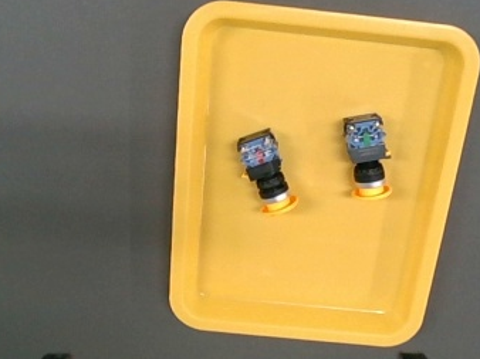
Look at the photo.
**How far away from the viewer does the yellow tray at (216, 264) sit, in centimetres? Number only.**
58.5

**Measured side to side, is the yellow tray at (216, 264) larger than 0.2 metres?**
yes

